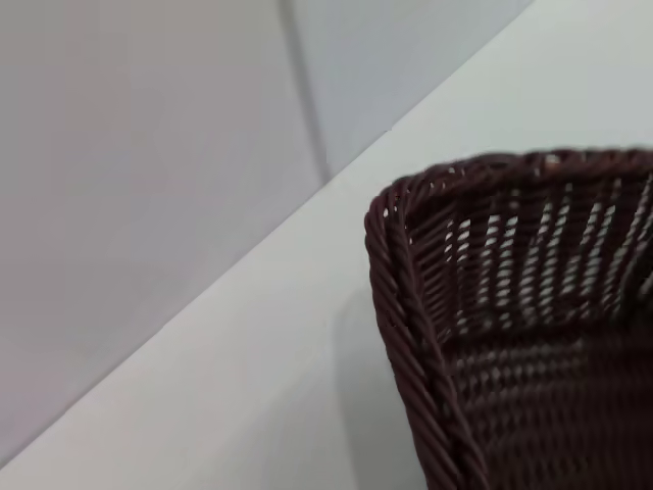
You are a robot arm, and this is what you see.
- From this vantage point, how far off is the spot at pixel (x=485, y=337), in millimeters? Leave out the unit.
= 426
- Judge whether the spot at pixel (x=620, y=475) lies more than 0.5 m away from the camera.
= No
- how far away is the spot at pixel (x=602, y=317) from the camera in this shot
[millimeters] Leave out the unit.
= 424
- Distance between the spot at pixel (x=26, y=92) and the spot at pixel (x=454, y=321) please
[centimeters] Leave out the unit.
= 29.2
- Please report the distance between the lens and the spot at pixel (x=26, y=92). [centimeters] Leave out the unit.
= 30.7
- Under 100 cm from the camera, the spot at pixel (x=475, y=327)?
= Yes
